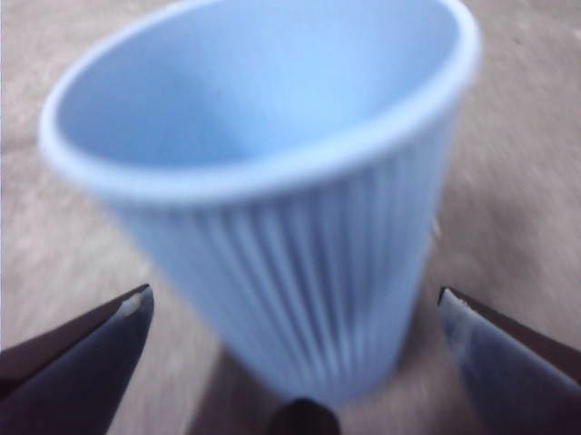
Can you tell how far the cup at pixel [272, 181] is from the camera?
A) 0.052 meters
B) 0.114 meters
A
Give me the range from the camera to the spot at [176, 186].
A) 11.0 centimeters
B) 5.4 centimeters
B
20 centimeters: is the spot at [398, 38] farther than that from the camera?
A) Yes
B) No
B
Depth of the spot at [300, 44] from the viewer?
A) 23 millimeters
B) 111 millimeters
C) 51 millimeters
B
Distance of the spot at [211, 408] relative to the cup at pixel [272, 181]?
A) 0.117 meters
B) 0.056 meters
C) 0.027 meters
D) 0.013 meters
A
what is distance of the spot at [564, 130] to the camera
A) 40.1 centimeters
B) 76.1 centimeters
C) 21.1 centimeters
C
